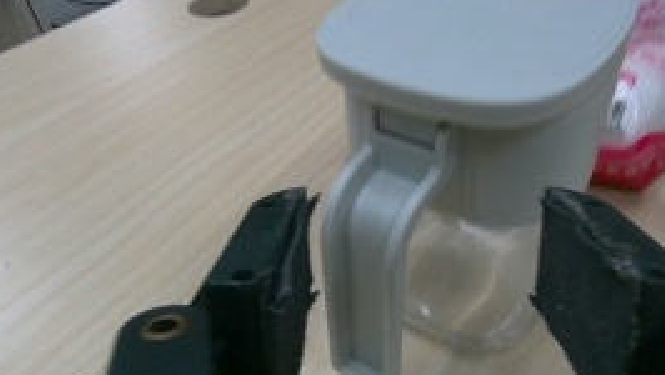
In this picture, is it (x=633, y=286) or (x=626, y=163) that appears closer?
(x=633, y=286)

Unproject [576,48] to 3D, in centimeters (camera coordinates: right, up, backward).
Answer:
(6.0, 3.4, -12.8)

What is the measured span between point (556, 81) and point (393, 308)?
6.7cm

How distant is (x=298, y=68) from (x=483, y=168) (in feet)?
0.83

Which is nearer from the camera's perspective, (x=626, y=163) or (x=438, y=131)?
(x=438, y=131)

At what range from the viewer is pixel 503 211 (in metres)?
0.14

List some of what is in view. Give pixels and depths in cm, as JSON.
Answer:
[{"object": "grey lid", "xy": [483, 28], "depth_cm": 14.0}]

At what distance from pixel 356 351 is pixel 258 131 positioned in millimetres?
185

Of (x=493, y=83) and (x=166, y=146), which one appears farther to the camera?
(x=166, y=146)

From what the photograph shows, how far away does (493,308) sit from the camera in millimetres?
207

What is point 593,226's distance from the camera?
0.08 meters

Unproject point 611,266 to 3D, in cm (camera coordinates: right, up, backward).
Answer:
(3.9, -1.1, -7.3)

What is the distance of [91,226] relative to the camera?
0.27 meters

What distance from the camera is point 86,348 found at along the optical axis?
0.709 feet

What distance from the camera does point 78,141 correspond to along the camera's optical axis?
1.057ft

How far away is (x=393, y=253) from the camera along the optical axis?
125 mm

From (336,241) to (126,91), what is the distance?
276mm

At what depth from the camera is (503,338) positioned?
19.7 cm
